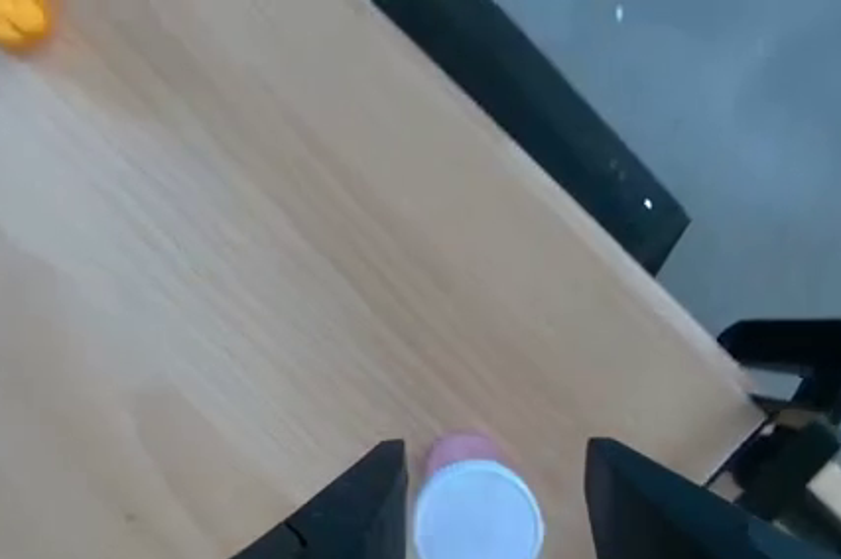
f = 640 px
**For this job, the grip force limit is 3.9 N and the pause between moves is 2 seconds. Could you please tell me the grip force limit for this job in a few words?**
3.9 N

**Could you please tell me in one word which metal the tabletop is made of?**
Wood

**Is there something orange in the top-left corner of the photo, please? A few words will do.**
Yes, there is.

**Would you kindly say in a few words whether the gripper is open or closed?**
It is open.

**Tell me the sideways offset of the pink bottle at (475, 522) relative to the end effector.**
left by 0.5 cm

**Tell me how much farther the gripper must advance to line up with the pink bottle at (475, 522).**
1.3 cm

